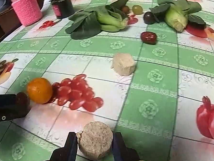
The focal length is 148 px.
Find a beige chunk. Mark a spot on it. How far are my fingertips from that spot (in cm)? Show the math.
Where the fingertips would meet: at (95, 138), depth: about 12.9 cm
Beige chunk: at (95, 142), depth: about 11.0 cm
Forward = object depth - fingertip depth = 11.0 - 12.9 = -1.9 cm
Right of the fingertips: about 0.0 cm
Down from the fingertips: about -0.3 cm
Total distance = sqrt(forward^2 + right^2 + down^2) = sqrt((-1.9)^2 + 0.0^2 + (-0.3)^2) = 1.9 cm
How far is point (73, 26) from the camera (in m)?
0.28
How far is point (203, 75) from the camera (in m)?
0.16
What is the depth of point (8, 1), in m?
1.13
